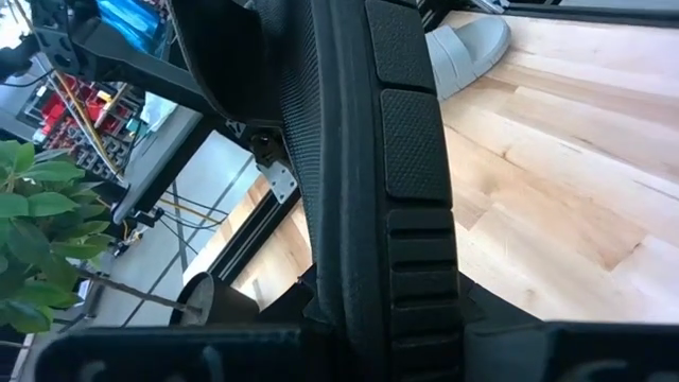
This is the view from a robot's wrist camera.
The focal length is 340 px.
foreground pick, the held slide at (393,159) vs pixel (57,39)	The held slide at (393,159)
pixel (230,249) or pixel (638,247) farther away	Pixel (230,249)
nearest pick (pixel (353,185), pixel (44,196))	Pixel (353,185)
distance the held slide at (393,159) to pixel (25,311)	43 cm
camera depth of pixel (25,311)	33 cm
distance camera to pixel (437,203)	7 cm
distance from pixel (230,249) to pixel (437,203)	67 cm
